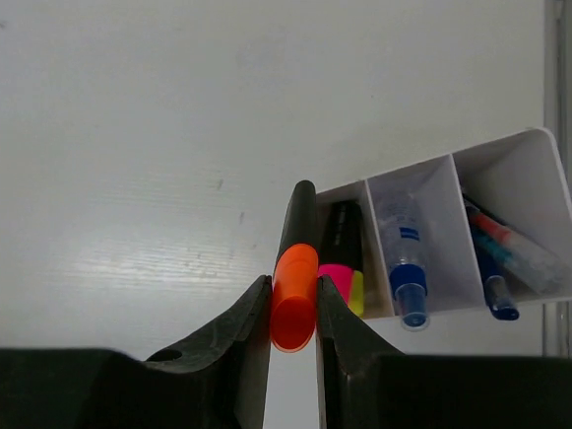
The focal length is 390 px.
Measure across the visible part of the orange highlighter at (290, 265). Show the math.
Actual size ≈ 1.5 cm
Edges: (276, 265), (317, 267)
Apparent size = sqrt((317 - 276)^2 + (267 - 265)^2) = 41 px
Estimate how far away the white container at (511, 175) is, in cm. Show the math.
Actual size ≈ 9.4 cm
Edges: (432, 159), (473, 309)
Apparent size = sqrt((473 - 432)^2 + (309 - 159)^2) = 156 px
Depth = focal length * actual size / apparent size = 390 * 9.4 / 156 = 23.5 cm
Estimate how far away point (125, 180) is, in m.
0.36
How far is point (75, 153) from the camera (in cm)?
36.4
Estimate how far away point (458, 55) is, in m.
0.35
